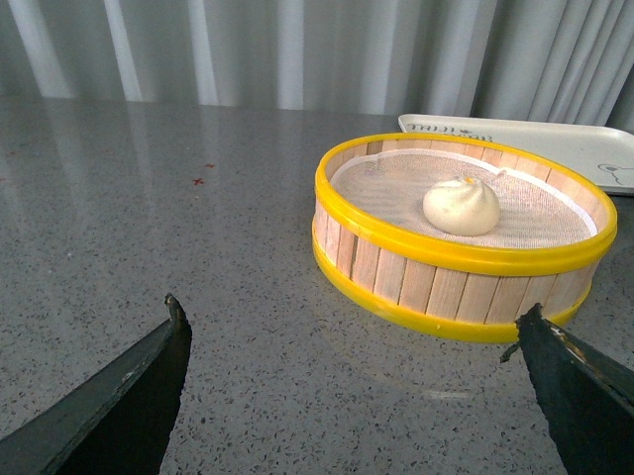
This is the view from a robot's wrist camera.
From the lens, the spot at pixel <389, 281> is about 25.0 centimeters away.
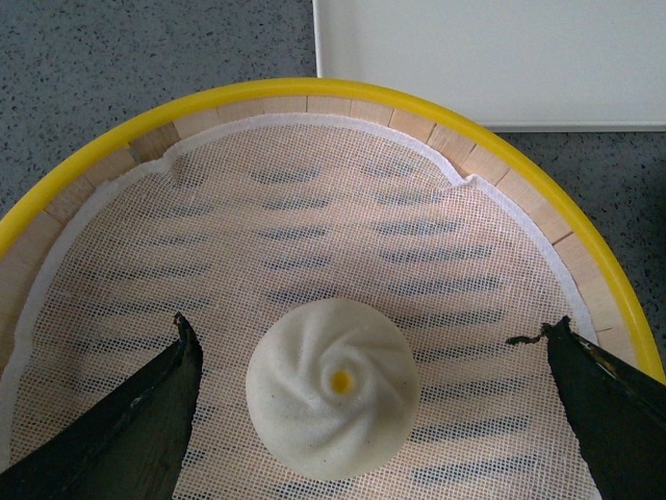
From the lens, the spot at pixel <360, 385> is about 11.8 centimeters away.
